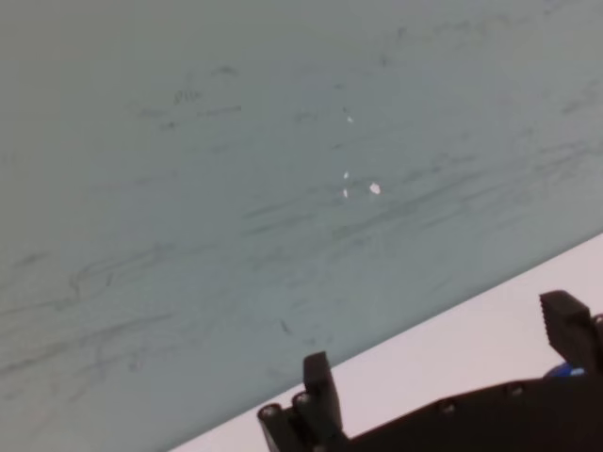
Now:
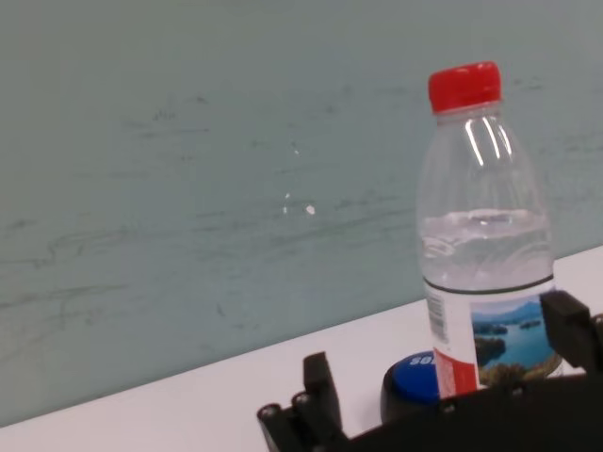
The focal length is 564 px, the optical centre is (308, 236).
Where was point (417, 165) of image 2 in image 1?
[495, 114]
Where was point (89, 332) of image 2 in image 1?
[134, 378]
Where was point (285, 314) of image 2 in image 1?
[360, 319]
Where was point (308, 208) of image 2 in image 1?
[372, 187]
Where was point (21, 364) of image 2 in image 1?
[59, 429]
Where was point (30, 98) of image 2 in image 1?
[16, 99]
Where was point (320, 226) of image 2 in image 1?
[389, 206]
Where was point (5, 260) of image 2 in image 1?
[18, 307]
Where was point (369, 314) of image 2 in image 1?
[458, 302]
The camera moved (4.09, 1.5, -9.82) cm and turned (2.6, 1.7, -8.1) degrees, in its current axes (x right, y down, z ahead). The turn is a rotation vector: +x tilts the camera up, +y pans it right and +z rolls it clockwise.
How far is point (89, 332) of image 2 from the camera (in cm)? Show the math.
Same point in image 1: (134, 378)
Lens distortion: small
Without the rotation = (134, 378) rotated by (-2.6, -1.7, 8.1) degrees = (93, 379)
Parallax in y = 379 − 332 = 47 px
Pixels from centre = 379 − 236 = 143 px
Depth = (focal length × move down − pixels from centre × move ahead) / parallax = (564 × 1.5 − 143 × (-9.82)) / 47 = (846 − (-1404.26)) / 47 = 2250.26 / 47 = 47.9 cm
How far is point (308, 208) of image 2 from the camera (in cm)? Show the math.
Same point in image 1: (372, 187)
Lens distortion: small
Without the rotation = (372, 187) rotated by (-2.6, -1.7, 8.1) degrees = (359, 221)
Parallax in x = 359 − 308 = 51 px
Pixels from centre = 359 − 308 = 51 px
Depth = (focal length × move right − pixels from centre × move ahead) / parallax = (564 × 4.09 − 51 × (-9.82)) / 51 = (2306.76 − (-500.82)) / 51 = 2807.58 / 51 = 55.1 cm
